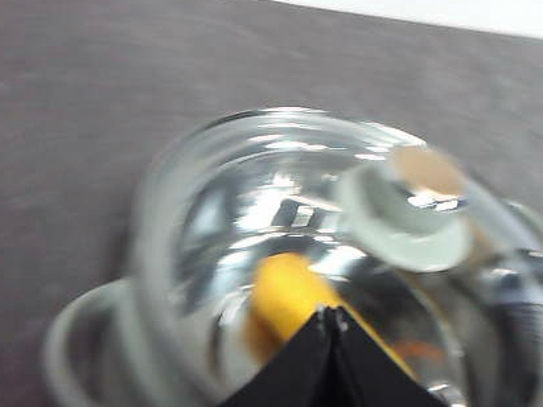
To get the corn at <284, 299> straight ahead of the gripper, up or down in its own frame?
down
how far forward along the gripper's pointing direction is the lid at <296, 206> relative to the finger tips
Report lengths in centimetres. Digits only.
24.8
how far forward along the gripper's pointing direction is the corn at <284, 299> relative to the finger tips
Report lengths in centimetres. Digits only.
14.1
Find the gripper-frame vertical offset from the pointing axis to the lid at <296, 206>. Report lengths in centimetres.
6.5 down
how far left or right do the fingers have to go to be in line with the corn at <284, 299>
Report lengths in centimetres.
2.2 left
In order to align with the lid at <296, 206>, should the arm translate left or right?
left
